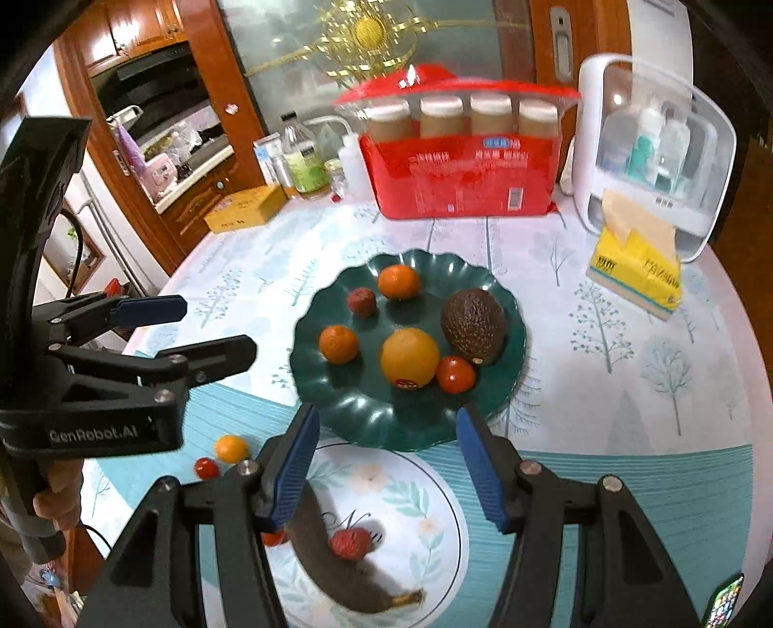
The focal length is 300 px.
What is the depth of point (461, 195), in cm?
39.0
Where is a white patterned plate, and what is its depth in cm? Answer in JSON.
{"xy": [390, 493], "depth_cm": 22.6}
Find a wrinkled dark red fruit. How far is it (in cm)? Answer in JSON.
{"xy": [350, 544], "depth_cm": 18.1}
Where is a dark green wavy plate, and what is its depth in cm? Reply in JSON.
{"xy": [358, 404], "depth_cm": 27.4}
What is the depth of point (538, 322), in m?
0.30
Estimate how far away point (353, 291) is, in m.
0.33
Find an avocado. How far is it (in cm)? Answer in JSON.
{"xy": [473, 321], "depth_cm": 24.6}
